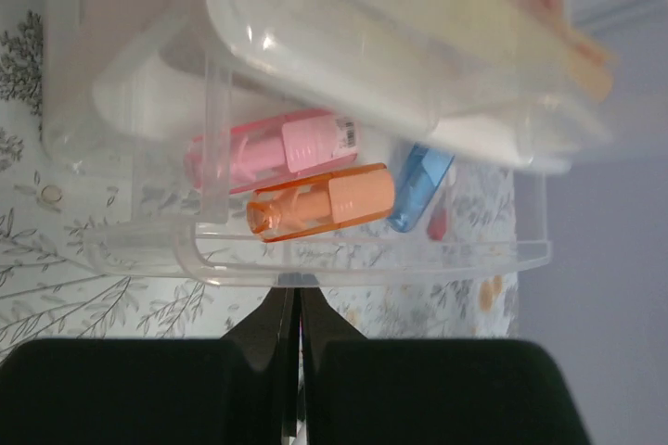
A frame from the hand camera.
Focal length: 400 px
Operator: The orange highlighter at 329,201 — real length?
Robot: 2.1 in
Operator: Can you estimate how wide the orange highlighter at 329,201 actually is?
Robot: 0.7 in
Operator: From the blue highlighter at 428,162, how far is the orange highlighter at 329,201?
Robot: 4.2 in
